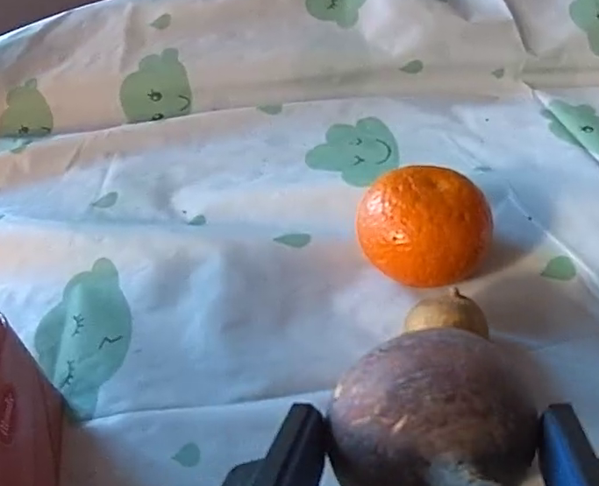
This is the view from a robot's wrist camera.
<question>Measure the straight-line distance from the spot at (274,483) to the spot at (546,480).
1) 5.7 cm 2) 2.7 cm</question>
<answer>1</answer>
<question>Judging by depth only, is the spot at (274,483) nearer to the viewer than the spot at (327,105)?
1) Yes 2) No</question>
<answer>1</answer>
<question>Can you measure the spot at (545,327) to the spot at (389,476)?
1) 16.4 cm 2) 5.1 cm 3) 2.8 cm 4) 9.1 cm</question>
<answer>4</answer>
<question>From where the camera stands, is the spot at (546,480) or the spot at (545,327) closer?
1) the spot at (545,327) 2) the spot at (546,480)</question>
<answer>2</answer>
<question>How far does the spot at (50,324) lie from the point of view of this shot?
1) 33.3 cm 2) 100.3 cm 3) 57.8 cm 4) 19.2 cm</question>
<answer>4</answer>
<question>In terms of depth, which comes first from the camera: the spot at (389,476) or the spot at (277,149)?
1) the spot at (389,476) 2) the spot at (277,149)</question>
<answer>1</answer>
